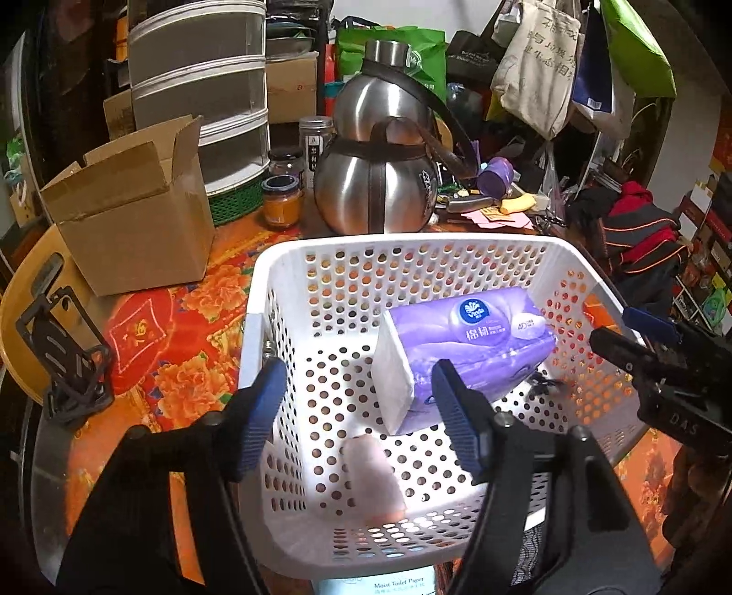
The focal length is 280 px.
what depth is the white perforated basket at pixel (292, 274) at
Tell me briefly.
About 21.2 centimeters from the camera.

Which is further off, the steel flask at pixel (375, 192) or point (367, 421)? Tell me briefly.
The steel flask at pixel (375, 192) is more distant.

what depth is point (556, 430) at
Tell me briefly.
Point (556, 430) sits about 20.4 centimeters away.

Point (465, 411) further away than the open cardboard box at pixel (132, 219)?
No.

